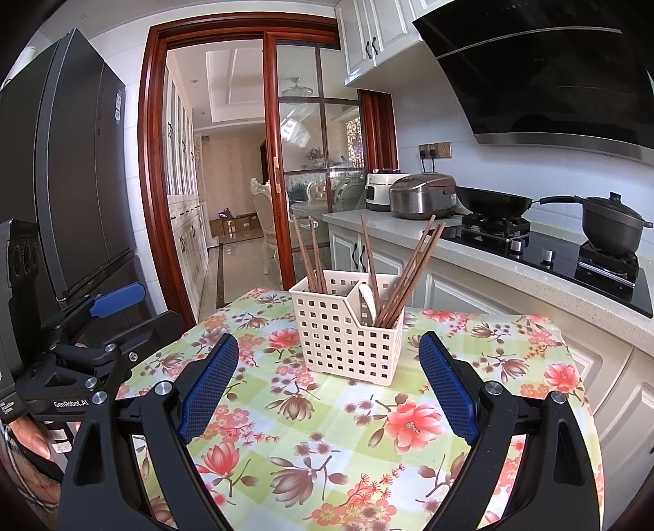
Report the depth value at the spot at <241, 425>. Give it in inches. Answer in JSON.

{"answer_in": 11.2}

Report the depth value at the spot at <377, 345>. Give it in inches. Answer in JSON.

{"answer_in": 12.5}

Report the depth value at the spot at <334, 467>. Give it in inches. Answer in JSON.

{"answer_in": 8.8}

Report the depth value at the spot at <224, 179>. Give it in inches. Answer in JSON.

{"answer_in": 207.1}

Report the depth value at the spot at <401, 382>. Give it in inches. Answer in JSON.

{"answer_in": 13.6}

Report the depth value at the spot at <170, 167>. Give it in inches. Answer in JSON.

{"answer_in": 62.3}

